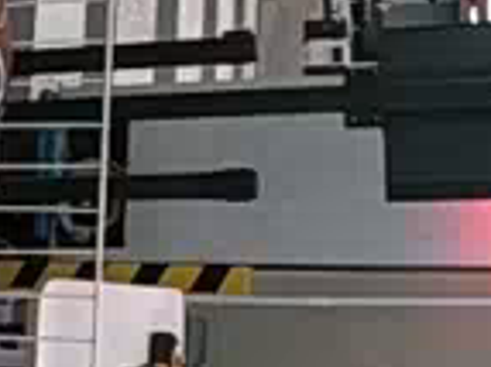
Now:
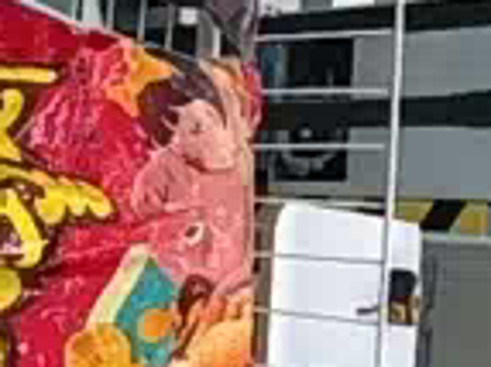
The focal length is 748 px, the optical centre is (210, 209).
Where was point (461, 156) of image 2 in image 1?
[222, 225]
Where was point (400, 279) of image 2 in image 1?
[161, 341]
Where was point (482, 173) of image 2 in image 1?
[240, 239]
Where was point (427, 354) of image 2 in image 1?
out of view
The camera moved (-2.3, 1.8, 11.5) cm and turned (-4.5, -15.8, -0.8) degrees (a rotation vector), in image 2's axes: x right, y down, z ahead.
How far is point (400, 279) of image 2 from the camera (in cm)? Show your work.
Same point in image 1: (161, 341)
Lens distortion: small
Without the rotation = (161, 341) rotated by (4.5, 15.8, 0.8) degrees = (368, 284)
Disparity in x = 368 - 400 = -32 px
Pixels from centre = 368 - 210 = 158 px
Depth = (focal length × move right - pixels from centre × move ahead) / disparity = (748 × (-2.3) - 158 × 11.5) / (-32) = (-1720.4 - 1817) / (-32) = -3537.4 / (-32) = 110.5 cm
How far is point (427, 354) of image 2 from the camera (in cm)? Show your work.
Same point in image 1: out of view, so can't triangulate
Estimated depth ≈ 198.6 cm
